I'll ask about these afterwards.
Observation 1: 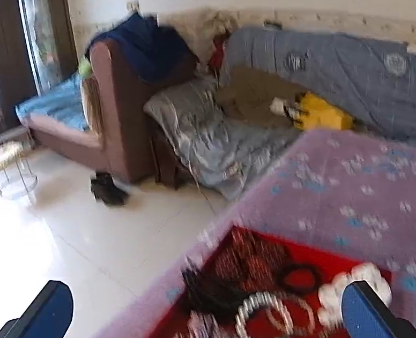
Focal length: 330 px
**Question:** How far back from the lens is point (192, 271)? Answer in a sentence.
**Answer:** That's 0.37 meters.

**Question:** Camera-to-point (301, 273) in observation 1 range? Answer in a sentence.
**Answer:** I'd estimate 0.41 meters.

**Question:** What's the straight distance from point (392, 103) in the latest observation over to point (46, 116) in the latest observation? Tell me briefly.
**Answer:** roughly 2.38 meters

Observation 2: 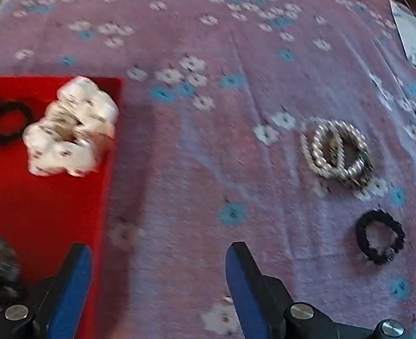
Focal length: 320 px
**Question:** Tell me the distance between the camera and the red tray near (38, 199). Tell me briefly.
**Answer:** Roughly 0.23 meters.

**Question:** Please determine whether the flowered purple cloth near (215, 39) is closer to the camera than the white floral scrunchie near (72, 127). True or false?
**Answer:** False.

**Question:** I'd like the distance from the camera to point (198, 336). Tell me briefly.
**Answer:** Maybe 0.20 meters.

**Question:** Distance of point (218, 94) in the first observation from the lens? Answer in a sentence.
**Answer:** I'd say 1.90 meters.

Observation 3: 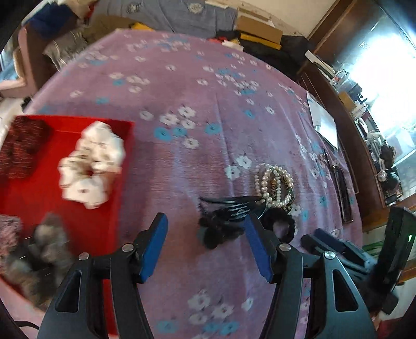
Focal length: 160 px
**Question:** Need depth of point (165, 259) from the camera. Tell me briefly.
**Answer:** Somewhere near 0.15 meters.

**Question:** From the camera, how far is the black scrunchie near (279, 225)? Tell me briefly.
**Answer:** Roughly 0.21 meters.

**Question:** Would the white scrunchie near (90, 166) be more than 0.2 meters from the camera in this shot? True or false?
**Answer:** False.

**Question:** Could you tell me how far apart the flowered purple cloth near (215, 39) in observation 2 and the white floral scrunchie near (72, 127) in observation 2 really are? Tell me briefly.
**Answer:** roughly 0.22 meters

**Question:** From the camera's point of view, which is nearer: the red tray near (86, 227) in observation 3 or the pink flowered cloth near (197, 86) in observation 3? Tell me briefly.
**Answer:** The red tray, it seems.

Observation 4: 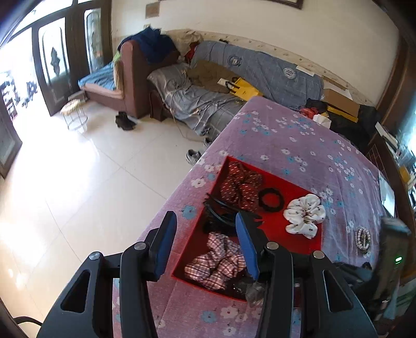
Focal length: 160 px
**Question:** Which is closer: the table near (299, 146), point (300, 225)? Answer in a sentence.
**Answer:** Point (300, 225) is closer to the camera.

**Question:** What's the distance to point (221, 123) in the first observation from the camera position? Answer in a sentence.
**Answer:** Its depth is about 1.75 meters.

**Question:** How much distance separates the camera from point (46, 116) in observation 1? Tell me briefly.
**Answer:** Depth: 2.36 meters.

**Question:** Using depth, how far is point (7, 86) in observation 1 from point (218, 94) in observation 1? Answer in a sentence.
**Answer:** That's roughly 2.40 meters.

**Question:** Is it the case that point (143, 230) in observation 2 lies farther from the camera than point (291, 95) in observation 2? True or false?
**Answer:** False.

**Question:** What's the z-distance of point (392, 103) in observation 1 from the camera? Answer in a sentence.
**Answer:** It's about 1.45 meters away.

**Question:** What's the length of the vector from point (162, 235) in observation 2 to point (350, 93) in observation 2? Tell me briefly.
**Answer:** Best guess: 0.29 meters.

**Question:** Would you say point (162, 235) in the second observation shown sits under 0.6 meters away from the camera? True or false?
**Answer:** True.

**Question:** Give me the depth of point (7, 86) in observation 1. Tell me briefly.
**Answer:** About 2.89 meters from the camera.

